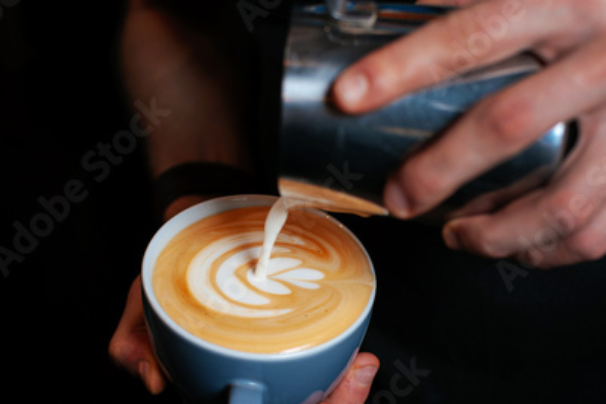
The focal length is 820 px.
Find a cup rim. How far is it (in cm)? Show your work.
Position in the image: (214, 210)
Edge pixels: (151, 240), (357, 325)
Apparent size = √((357 - 151)² + (325 - 240)²) = 223 px
Actual size ≈ 9.5 cm
Depth = focal length × actual size / apparent size = 820 × 9.5 / 223 = 34.9 cm
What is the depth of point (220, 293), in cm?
32.2
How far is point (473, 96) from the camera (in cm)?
24.4
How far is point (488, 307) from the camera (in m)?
0.371
